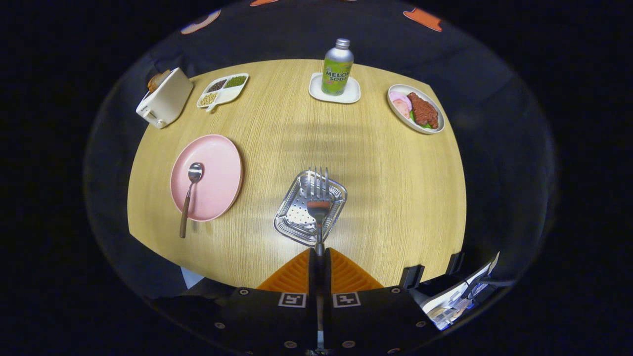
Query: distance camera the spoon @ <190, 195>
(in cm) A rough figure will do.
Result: 26 centimeters, roughly.
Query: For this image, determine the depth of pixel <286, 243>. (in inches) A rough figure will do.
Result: The depth is 11 inches.
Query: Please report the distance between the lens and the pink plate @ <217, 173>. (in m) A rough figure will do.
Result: It's roughly 0.29 meters from the lens.
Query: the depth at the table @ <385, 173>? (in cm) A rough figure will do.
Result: It's about 32 centimeters away.
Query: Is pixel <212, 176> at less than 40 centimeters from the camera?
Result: yes
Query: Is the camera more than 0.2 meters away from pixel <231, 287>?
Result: yes
